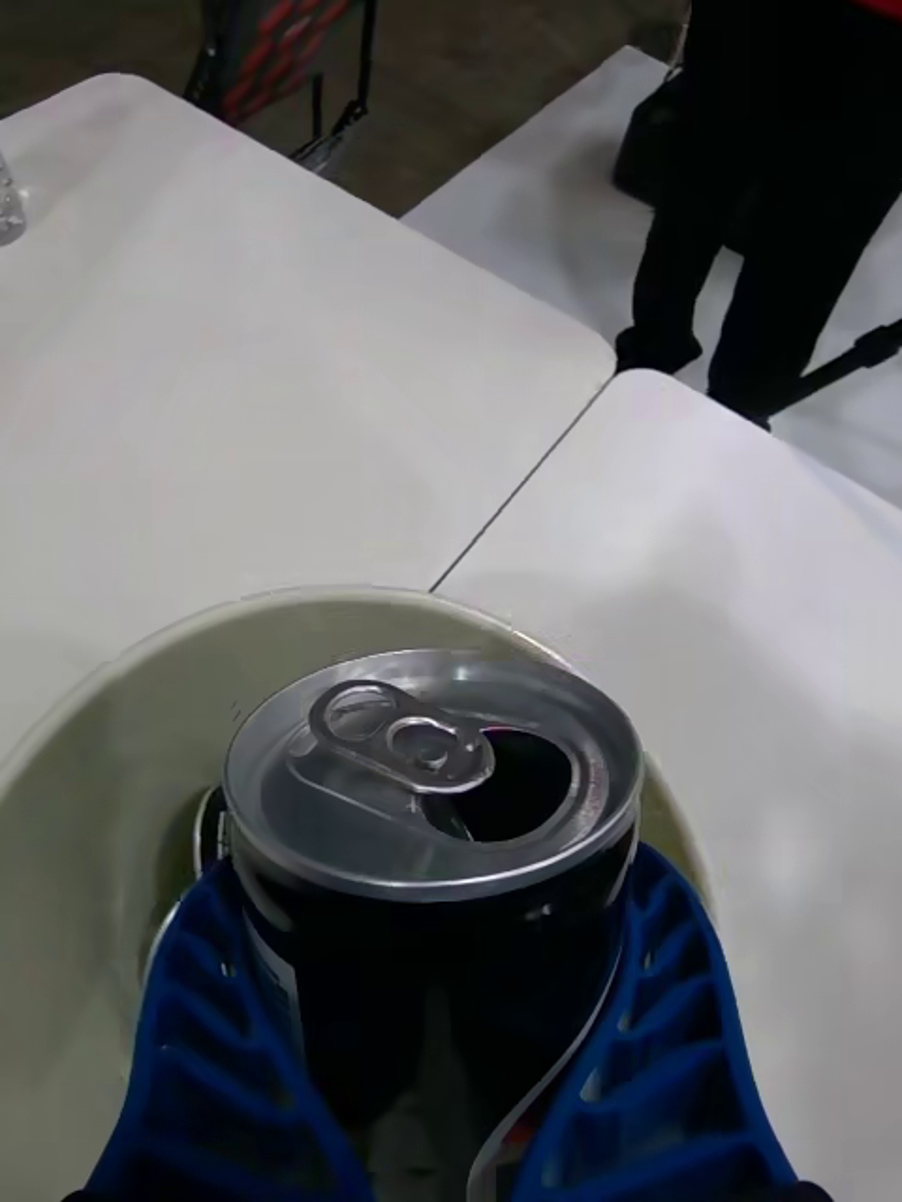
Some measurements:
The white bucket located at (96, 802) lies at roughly twenty-four centimetres from the camera.
